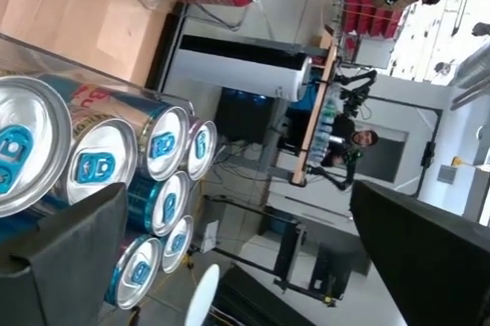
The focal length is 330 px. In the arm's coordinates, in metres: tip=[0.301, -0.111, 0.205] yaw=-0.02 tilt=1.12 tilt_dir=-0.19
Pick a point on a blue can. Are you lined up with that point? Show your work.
Blue can: at (158, 199)
Going straight down, the gripper lands at: (70, 148)
Offset right in the image ≈ 0.067 m
Offset up in the image ≈ -0.078 m
Image right, in the arm's axes = (cos(yaw), sin(yaw)) = (cos(-0.02), sin(-0.02)) = (1.000, -0.020)
Image up, in the arm's axes = (-sin(yaw), cos(yaw)) = (0.020, 1.000)
Move = offset right * image right + offset up * image up = 0.067 * (1.000, -0.020) + (-0.078) * (0.020, 1.000) = (0.065, -0.079) m
Goal = tip + move = (0.301, -0.111) + (0.065, -0.079) = (0.366, -0.190) m
Distance to move = sqrt(0.065^2 + (-0.079)^2) = 0.102 m
Lined up (within 0.02 m)? 0.102 >= 0.02, so no
